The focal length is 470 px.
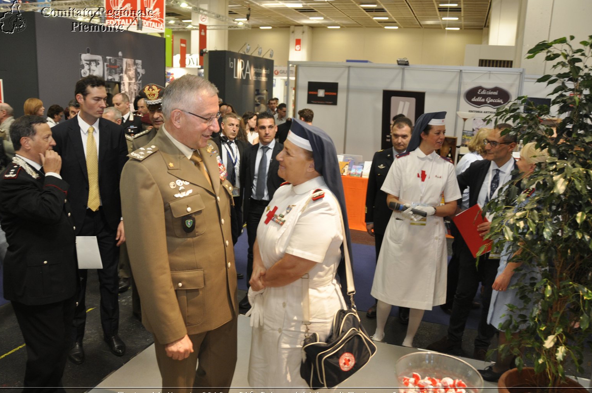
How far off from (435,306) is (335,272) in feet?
9.07

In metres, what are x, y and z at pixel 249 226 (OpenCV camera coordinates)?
(-0.43, 0.28, 4.32)

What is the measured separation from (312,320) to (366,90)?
23.4 ft

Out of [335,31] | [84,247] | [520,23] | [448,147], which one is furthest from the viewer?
[335,31]

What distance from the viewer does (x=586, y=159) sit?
1.75 metres

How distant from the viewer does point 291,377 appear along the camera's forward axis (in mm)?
2064

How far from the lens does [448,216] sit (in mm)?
3336

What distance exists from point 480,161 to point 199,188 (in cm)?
237

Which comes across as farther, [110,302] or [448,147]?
[448,147]

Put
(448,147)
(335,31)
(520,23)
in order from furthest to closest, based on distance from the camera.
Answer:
(335,31)
(520,23)
(448,147)

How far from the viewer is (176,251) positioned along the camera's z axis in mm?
1925

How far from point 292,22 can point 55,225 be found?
21.5 metres

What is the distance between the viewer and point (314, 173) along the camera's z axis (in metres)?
2.09

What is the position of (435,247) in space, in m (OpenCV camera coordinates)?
(1.01, 0.37, 3.35)

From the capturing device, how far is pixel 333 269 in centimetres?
210

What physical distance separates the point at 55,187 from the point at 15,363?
1.59m

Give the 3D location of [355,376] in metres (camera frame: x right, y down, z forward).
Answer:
(0.40, 1.21, 3.11)

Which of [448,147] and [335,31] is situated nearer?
[448,147]

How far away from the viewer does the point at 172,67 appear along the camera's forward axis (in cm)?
1905

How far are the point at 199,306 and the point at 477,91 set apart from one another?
7326mm

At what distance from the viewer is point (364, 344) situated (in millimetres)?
1947

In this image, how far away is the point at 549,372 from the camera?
1.82 metres

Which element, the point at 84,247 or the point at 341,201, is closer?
the point at 341,201
